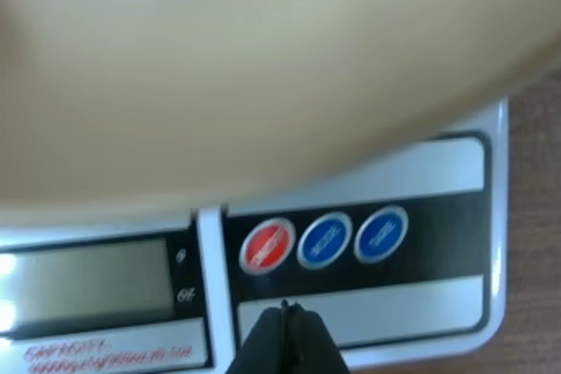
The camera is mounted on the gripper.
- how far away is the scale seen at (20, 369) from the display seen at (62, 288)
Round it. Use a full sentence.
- The display seen at (62, 288) and the scale seen at (20, 369) sit about 1 in from each other.
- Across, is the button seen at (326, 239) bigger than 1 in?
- no
